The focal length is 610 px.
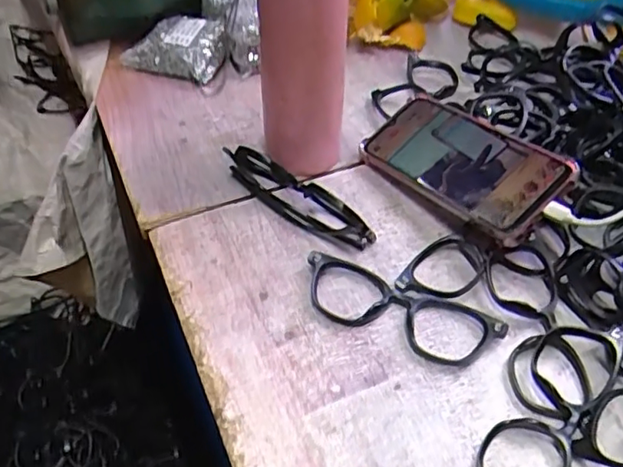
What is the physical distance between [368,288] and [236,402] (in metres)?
0.124

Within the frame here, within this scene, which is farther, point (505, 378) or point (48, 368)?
point (48, 368)

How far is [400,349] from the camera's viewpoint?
15.72 inches

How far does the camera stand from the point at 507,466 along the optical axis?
348mm

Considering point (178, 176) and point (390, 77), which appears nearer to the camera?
point (178, 176)

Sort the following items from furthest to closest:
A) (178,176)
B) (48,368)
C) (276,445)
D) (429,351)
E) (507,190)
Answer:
1. (48,368)
2. (178,176)
3. (507,190)
4. (429,351)
5. (276,445)

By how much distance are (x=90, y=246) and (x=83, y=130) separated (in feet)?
0.453

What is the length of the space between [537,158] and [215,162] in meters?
0.259

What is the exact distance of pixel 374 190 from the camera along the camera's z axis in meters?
0.503

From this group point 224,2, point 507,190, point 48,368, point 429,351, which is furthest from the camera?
point 48,368

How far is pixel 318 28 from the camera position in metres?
0.424

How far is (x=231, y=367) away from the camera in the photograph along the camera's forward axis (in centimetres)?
39.0

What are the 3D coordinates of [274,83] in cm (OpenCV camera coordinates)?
(-2.8, -11.1, 45.2)

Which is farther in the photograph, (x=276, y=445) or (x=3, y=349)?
(x=3, y=349)

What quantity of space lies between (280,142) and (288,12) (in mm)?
105

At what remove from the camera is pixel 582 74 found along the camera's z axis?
1.764 feet

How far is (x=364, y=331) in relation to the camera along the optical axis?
40.8 cm

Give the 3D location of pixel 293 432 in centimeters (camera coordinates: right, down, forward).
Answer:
(-1.1, 11.8, 36.1)

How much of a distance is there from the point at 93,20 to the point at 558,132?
0.464 m

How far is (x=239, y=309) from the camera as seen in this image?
420 millimetres

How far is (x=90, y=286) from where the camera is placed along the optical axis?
0.696 metres

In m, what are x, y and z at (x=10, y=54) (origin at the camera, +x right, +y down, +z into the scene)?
(-0.442, -0.263, 0.893)

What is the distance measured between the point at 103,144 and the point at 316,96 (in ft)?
0.812
